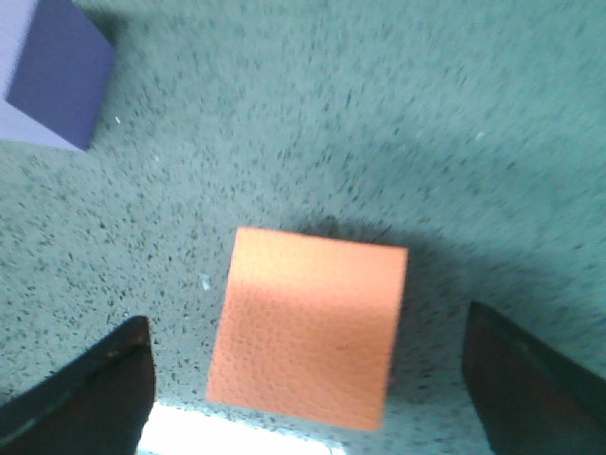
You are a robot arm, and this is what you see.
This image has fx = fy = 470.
How far must you still advance to be level with the purple cube, in cm? Leave out the unit.

11.9

What vertical jog, in the gripper's own frame, puts the fingertips in line with the purple cube, in cm?

6.4 up

Tell me whether the purple cube is left or right of the end effector.

left

